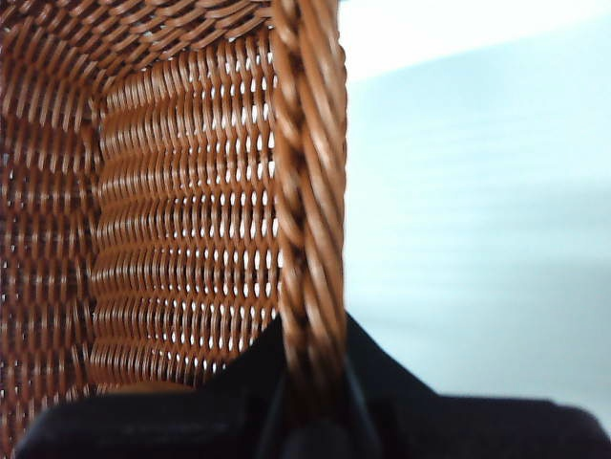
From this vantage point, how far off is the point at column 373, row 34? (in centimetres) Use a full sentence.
From the lens, the point at column 373, row 34 is about 37.9 cm away.
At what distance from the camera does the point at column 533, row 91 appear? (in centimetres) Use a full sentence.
The range from the camera to the point at column 533, row 91 is 28.4 cm.
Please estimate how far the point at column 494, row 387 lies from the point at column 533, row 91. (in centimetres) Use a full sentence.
The point at column 494, row 387 and the point at column 533, row 91 sit about 18.9 cm from each other.
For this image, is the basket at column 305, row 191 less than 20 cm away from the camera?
yes
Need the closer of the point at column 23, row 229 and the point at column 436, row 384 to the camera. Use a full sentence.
Between the point at column 23, row 229 and the point at column 436, row 384, the lens is nearest to the point at column 23, row 229.
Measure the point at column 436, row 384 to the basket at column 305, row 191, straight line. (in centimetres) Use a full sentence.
The distance from the point at column 436, row 384 to the basket at column 305, row 191 is 20.5 cm.
